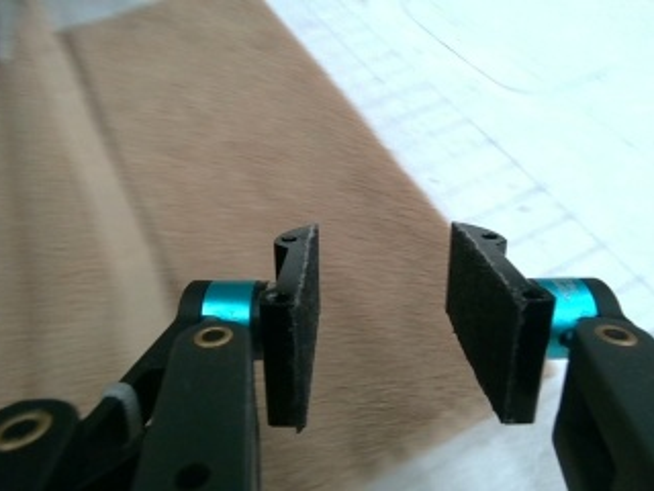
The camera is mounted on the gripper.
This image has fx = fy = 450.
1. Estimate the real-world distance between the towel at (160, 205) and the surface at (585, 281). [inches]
Roughly 7.7 in.
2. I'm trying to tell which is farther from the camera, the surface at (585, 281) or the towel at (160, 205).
The towel at (160, 205).
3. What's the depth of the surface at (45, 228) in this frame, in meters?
Roughly 0.221 m.
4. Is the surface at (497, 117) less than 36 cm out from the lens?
Yes.
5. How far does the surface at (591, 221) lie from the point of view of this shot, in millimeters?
Roughly 195 mm.
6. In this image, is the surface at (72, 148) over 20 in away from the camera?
No.
